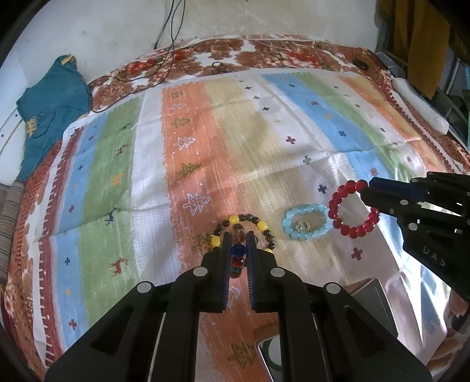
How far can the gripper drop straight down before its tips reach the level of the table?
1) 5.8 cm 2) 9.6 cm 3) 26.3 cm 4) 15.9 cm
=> 2
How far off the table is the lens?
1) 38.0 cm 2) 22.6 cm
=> 2
